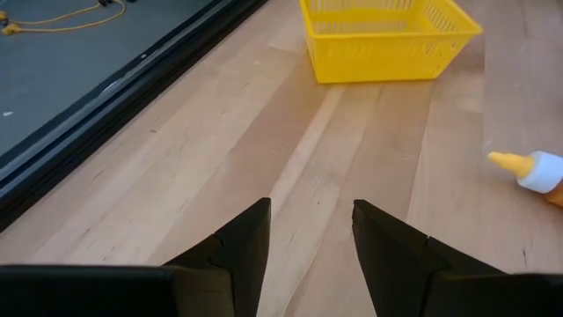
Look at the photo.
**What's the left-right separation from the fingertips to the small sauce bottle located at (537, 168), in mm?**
162 mm to the right

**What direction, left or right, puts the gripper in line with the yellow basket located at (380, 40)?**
right

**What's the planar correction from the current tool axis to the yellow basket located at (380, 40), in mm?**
71 mm to the right, 70 mm up

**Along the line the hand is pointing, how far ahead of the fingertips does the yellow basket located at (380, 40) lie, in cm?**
~16.5 cm

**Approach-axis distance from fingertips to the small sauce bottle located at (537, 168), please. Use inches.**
~3.3 in

